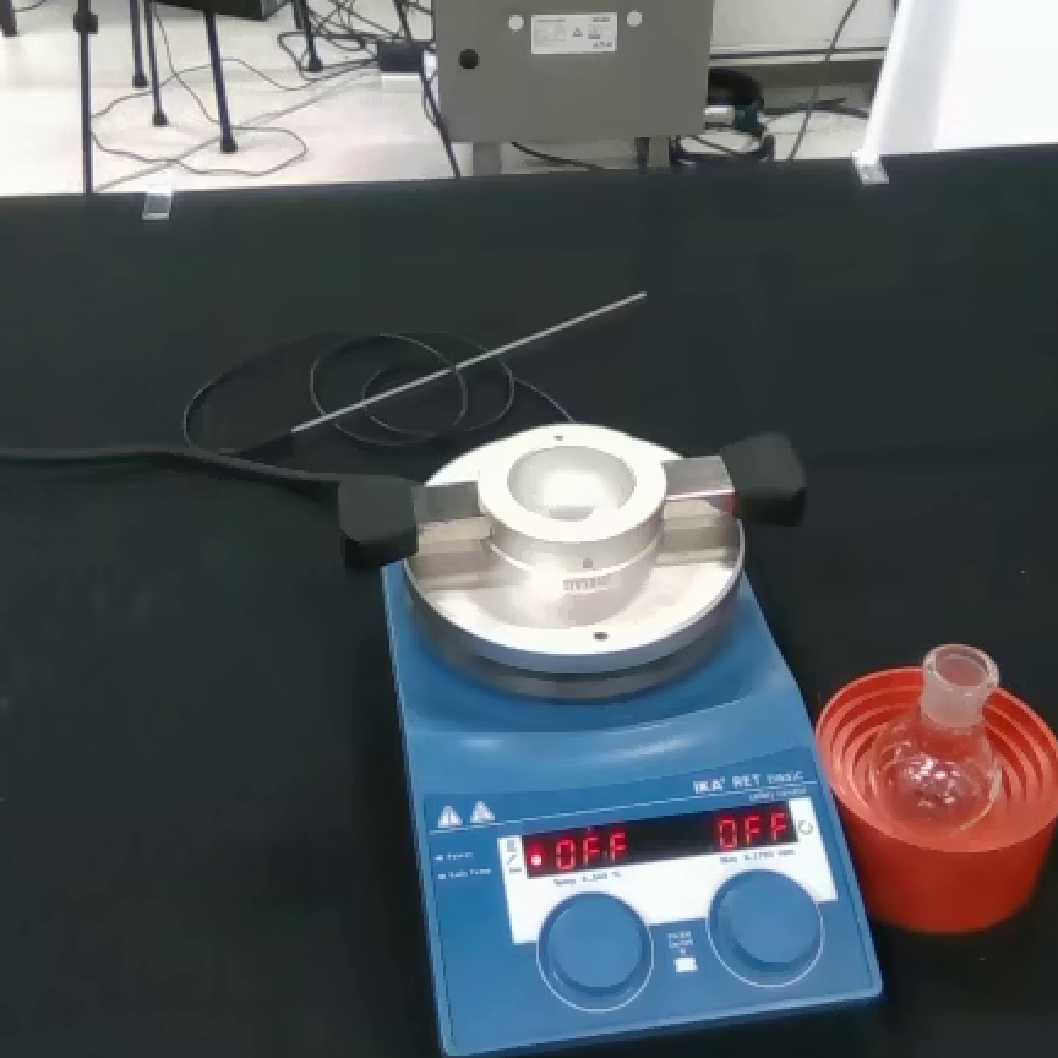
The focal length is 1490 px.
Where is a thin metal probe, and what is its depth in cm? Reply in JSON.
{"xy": [540, 336], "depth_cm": 89.9}
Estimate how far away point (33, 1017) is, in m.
0.557
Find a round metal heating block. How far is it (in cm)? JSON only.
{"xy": [574, 552], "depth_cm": 58.3}
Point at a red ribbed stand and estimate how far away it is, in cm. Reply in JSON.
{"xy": [941, 880], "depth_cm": 56.1}
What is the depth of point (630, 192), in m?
1.035
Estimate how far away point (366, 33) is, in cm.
299.3
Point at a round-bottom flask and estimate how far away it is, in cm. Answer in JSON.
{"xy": [936, 760], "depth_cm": 57.4}
